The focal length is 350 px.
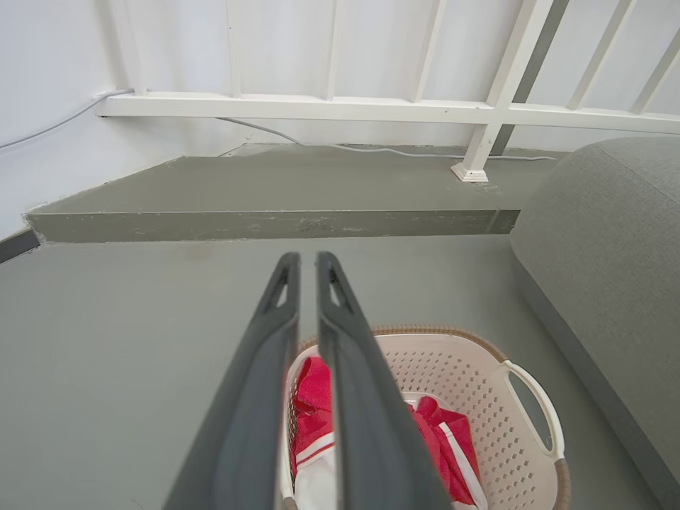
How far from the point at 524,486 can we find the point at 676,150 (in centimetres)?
48.3

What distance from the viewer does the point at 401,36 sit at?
0.89 m

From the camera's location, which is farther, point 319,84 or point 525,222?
point 319,84

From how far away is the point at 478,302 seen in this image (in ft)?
2.33

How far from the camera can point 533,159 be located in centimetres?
106.8

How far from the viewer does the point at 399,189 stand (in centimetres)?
84.9

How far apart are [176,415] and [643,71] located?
1345 millimetres

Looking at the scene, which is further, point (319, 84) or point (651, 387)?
point (319, 84)

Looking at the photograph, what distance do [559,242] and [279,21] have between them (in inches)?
30.14

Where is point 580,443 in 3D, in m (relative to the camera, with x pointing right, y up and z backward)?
(0.339, -0.267, -0.530)

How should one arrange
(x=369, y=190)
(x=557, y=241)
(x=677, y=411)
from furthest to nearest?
(x=369, y=190)
(x=557, y=241)
(x=677, y=411)

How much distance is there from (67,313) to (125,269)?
127 mm

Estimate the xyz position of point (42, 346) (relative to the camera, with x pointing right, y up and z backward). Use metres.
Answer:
(-0.479, -0.150, -0.501)

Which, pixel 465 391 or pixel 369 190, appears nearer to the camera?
pixel 465 391

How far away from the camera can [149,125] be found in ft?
2.39

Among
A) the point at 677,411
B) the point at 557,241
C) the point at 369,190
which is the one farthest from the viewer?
the point at 369,190

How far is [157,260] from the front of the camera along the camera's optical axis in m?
0.67

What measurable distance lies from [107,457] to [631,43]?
1.40 m

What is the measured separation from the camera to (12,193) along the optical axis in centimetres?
56.2

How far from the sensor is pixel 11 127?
0.51 m

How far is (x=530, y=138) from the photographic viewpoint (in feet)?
3.66

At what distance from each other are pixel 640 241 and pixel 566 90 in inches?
30.14

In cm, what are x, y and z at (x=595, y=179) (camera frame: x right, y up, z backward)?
(35.8, 10.7, -52.5)
